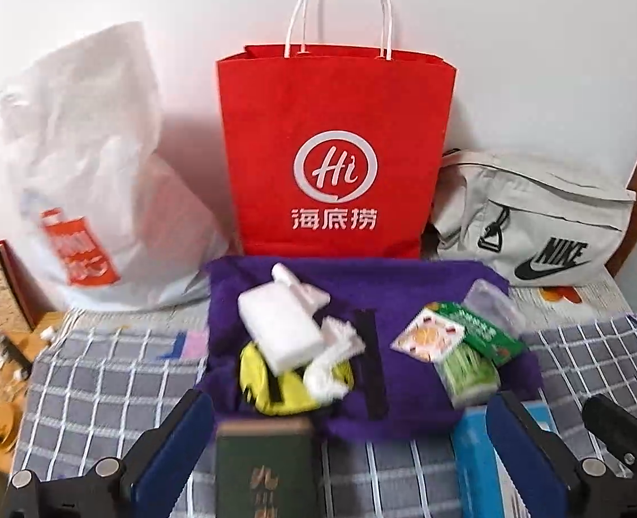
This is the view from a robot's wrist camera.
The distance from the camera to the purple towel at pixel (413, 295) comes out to 17 inches.
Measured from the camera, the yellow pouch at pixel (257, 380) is 11 inches away.
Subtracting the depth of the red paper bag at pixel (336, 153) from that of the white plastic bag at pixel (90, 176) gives -3 inches.
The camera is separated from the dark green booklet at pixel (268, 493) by 8 inches.
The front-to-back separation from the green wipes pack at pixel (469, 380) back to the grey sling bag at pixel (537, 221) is 3 inches.
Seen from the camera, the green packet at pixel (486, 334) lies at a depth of 13 inches.
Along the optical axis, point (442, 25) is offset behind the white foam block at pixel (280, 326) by 2 inches.
